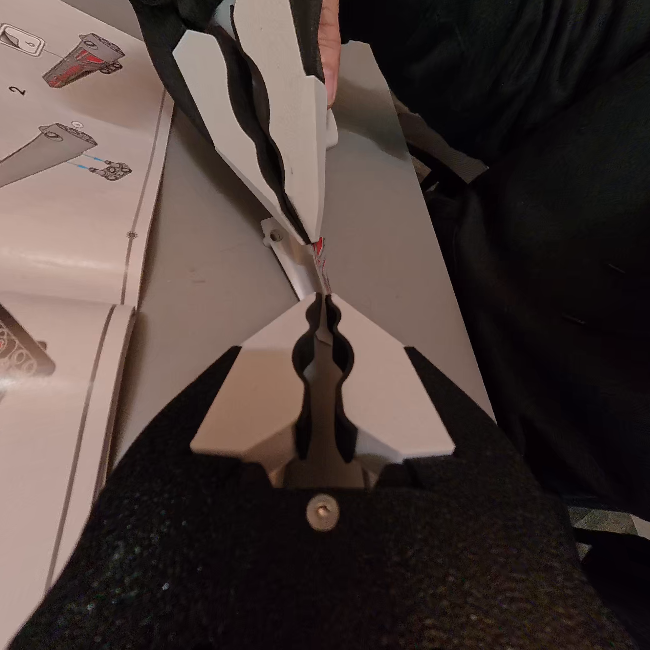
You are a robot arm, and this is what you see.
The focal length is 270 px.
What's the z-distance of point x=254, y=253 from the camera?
Approximately 16.8 centimetres.
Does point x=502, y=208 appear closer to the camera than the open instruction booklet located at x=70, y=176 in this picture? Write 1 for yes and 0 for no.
0
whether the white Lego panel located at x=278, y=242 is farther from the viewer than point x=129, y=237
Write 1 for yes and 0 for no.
1
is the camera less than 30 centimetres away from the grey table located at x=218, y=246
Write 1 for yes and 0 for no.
1
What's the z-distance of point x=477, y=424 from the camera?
I'd say 7.1 centimetres.
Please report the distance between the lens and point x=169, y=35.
Somewhere near 12.2 centimetres.
